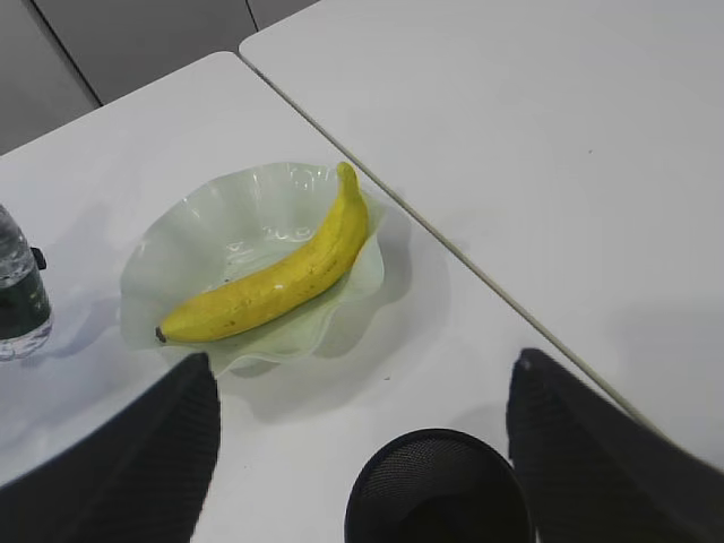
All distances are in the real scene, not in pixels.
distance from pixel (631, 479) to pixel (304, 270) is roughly 394 mm
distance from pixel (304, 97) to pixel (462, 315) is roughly 382 mm
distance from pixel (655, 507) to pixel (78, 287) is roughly 576 mm
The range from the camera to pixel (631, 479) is 71 mm.
